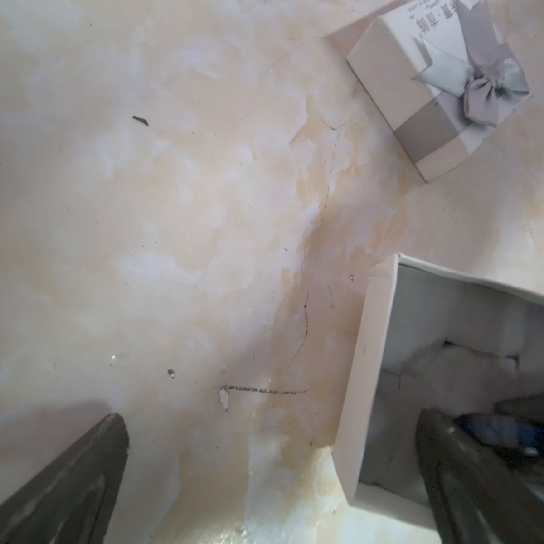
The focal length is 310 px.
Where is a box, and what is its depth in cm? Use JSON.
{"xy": [402, 44], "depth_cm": 13.9}
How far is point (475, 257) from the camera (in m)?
0.167
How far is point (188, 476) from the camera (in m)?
0.104
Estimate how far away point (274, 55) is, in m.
0.145
